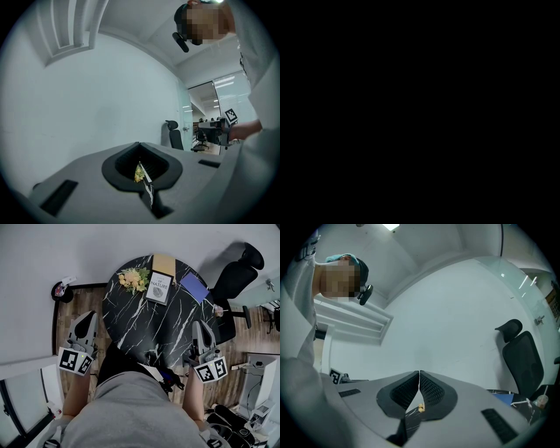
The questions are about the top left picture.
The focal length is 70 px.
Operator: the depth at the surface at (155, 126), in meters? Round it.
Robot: The depth is 0.94 m.
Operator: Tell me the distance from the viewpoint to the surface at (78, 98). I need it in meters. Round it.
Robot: Estimated at 0.48 m.
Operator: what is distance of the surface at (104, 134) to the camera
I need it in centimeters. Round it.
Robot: 57 cm, roughly.
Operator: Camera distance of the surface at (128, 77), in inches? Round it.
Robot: Estimated at 32 in.
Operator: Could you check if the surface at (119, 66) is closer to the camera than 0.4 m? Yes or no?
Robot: No
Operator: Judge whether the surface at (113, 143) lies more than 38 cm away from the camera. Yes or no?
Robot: Yes
